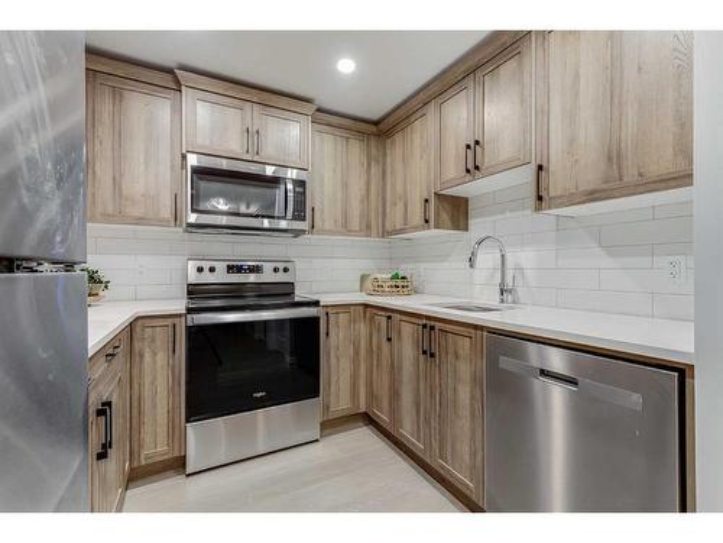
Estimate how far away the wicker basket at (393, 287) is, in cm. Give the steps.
Edges: (367, 285), (412, 288)
Actual size ≈ 34.6 cm
Size in pixels = √((412 - 367)² + (288 - 285)²) = 45 px
Focal length ≈ 340 px
Distance = focal length × actual size / size in pixels = 340 × 34.6 / 45 = 261.4 cm
